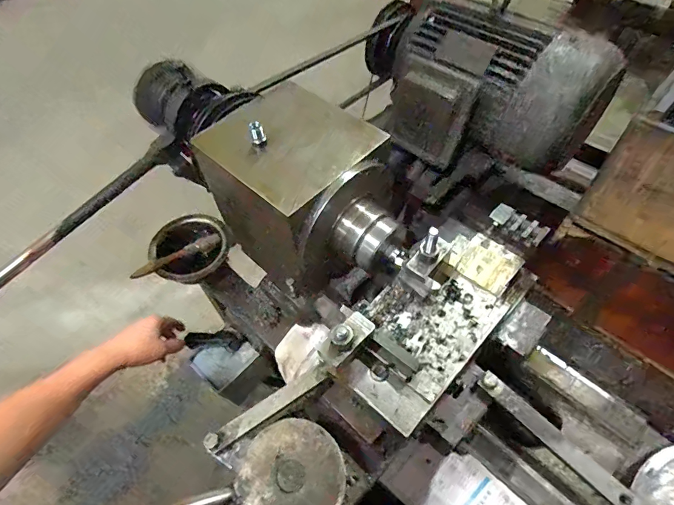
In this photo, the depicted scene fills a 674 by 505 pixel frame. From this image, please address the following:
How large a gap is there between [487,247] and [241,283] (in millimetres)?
410

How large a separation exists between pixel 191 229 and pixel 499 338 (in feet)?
1.65

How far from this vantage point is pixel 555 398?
467mm

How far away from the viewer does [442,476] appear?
0.50 meters

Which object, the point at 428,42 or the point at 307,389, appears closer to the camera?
the point at 307,389

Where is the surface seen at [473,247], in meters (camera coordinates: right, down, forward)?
(0.174, -0.006, 0.525)

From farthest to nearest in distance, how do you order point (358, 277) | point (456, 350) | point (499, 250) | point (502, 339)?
1. point (358, 277)
2. point (499, 250)
3. point (502, 339)
4. point (456, 350)

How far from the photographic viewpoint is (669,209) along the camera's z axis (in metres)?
0.43

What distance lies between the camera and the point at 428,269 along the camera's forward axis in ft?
1.39

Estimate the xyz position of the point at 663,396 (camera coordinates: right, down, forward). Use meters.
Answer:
(0.431, 0.191, 0.548)

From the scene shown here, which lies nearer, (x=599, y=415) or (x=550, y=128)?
(x=599, y=415)

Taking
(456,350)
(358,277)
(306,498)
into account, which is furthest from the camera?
(358,277)

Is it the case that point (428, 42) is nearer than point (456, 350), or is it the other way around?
point (456, 350)

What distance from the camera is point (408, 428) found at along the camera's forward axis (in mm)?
369

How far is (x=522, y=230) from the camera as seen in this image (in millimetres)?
521

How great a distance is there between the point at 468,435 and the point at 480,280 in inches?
6.91

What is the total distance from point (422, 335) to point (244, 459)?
0.695ft

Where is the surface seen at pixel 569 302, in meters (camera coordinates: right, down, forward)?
(0.338, 0.073, 0.602)

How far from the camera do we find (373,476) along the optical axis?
395 mm

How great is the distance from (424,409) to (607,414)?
0.22m

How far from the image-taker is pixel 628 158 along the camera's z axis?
436 millimetres

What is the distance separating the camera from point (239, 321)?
700 mm

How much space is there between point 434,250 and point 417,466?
0.934 feet
